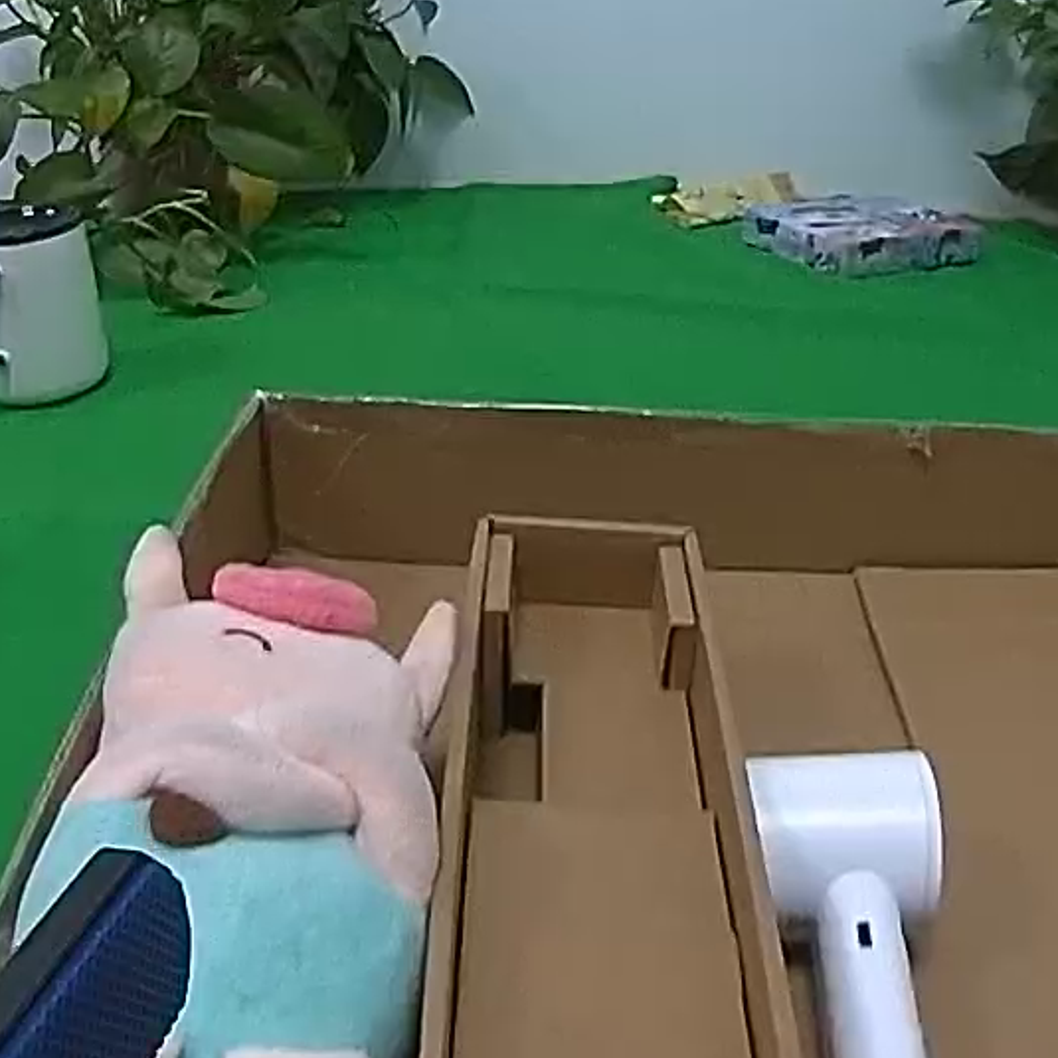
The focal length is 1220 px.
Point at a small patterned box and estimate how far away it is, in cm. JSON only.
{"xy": [851, 238], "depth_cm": 100.4}
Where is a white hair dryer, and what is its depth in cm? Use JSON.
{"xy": [851, 906], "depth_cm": 31.3}
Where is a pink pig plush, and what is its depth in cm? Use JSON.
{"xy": [262, 827], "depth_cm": 25.3}
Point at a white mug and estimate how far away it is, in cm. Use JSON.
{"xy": [30, 313], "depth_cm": 65.7}
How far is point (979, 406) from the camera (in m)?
0.77
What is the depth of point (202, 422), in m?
0.68
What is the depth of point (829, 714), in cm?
45.7
